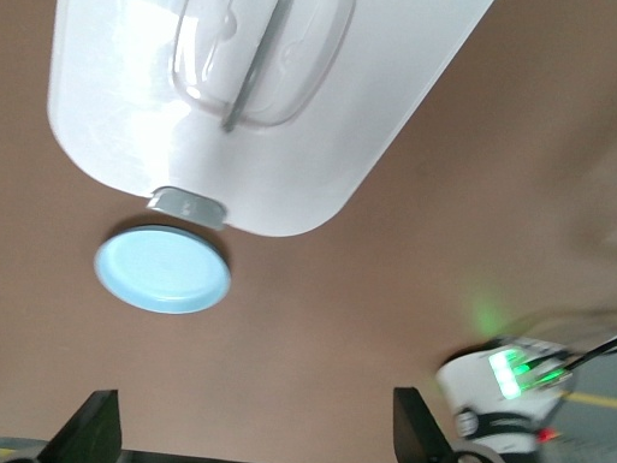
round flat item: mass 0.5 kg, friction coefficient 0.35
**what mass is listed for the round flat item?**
The listed mass is 0.5 kg.

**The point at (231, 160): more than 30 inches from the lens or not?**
no

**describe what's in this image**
A brown surface holds a large white item with a clear molded part and a grey tab, next to a light blue plate, with black gripper fingers at the bottom edge and a white device with green lights at the lower right.

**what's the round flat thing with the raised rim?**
A plate

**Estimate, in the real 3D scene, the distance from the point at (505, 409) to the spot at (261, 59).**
Looks like 28.3 inches.

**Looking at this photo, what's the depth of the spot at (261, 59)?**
Maybe 11.7 inches.

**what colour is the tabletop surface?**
Brown

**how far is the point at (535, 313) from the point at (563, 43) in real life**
Close to 18.6 inches.

